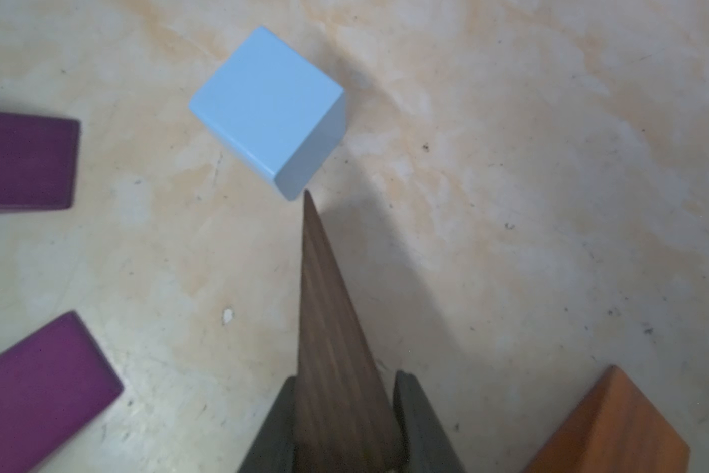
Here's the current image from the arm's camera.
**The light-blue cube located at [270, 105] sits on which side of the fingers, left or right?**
left

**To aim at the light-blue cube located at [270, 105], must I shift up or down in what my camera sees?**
up

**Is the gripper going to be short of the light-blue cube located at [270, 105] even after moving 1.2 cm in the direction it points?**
yep

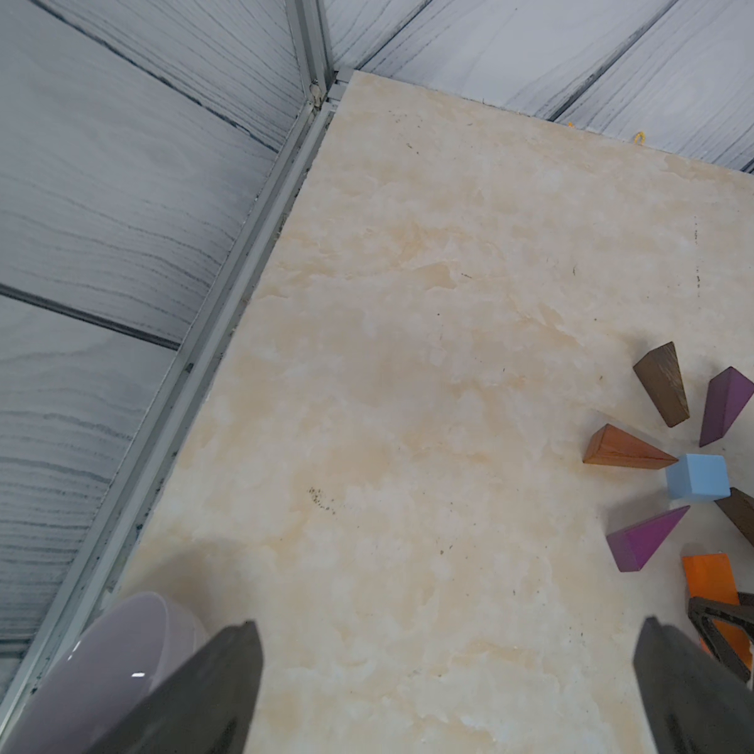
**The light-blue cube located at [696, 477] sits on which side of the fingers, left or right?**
right

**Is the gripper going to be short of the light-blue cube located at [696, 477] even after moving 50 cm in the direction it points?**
nope

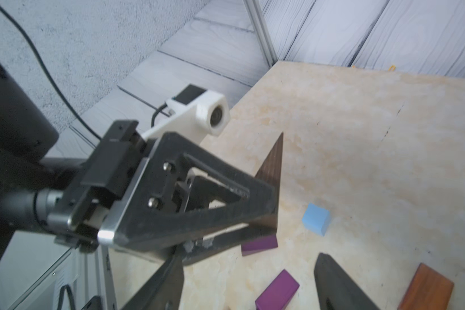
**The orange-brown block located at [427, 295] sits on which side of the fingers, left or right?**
right

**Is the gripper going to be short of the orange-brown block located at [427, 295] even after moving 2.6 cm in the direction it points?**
yep

